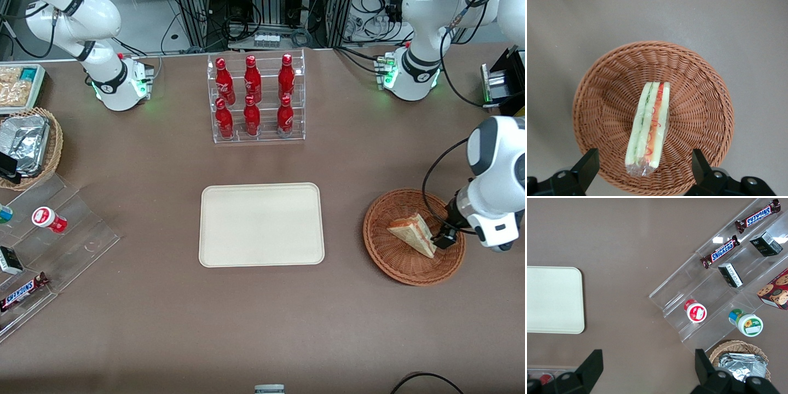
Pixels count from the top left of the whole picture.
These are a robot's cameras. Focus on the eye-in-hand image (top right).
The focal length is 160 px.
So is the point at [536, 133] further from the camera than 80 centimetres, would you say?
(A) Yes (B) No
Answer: (B)
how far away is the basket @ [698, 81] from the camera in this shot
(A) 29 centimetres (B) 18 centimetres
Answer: (A)
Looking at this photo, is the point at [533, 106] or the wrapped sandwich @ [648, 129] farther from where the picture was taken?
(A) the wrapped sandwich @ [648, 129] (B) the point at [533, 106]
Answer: (B)
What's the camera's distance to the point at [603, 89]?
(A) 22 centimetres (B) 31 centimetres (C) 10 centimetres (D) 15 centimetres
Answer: (B)
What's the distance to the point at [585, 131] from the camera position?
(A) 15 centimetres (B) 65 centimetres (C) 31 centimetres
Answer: (C)
